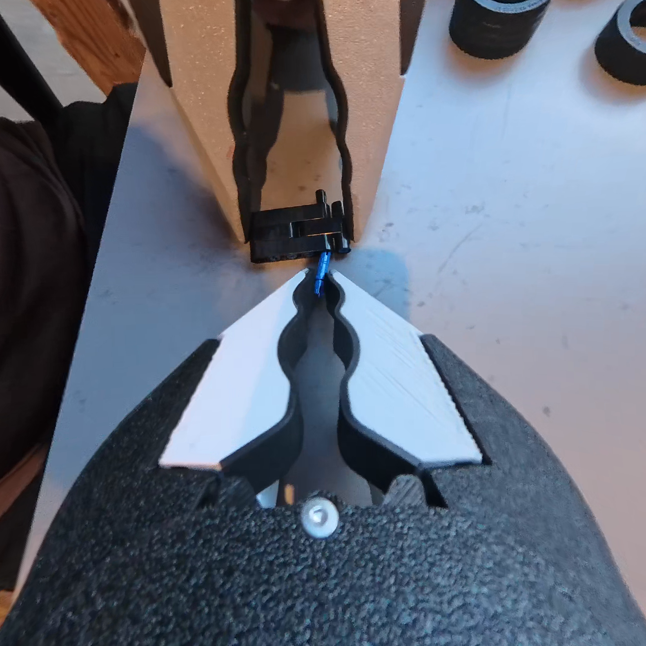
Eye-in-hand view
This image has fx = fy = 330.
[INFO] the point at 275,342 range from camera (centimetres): 9.4
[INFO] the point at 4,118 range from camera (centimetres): 30.0
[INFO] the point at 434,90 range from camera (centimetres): 16.6
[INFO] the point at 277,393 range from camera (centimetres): 7.9
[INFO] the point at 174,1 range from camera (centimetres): 10.0
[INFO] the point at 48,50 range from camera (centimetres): 107.4
